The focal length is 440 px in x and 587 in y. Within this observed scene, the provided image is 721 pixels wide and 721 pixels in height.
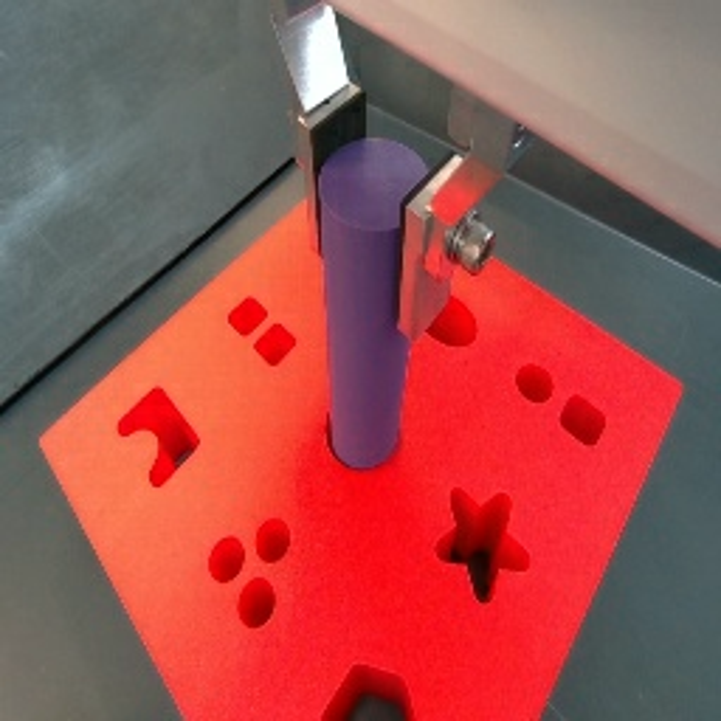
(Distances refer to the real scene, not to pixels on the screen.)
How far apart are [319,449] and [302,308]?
0.230 ft

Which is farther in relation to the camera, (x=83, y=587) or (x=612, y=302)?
(x=612, y=302)

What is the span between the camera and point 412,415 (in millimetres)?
212

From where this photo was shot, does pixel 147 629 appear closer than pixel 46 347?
Yes

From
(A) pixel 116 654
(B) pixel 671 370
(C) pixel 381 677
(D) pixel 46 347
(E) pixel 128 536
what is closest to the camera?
(C) pixel 381 677

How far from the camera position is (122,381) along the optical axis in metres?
0.23

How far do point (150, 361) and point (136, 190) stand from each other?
156mm

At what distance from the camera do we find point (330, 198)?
0.399ft

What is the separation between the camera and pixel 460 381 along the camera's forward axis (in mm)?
219

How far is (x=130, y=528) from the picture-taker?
192 millimetres

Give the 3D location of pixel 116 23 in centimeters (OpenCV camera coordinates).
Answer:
(-18.5, -19.9, 34.2)

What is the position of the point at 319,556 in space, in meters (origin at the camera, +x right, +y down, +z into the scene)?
(-0.014, 0.061, 0.182)

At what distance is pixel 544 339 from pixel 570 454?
0.05 m

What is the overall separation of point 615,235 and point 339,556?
0.974ft

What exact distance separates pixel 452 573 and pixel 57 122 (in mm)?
352

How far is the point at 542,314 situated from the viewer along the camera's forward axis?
0.777 ft

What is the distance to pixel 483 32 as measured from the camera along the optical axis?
73mm

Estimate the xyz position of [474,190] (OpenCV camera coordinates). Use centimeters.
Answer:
(3.0, -3.2, 10.9)

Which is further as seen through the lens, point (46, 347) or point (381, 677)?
point (46, 347)

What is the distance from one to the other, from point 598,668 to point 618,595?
30 millimetres

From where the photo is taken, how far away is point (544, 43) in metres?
0.07

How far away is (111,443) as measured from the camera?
21.4cm

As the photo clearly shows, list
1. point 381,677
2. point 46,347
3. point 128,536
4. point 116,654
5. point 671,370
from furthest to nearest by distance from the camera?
point 46,347, point 671,370, point 116,654, point 128,536, point 381,677
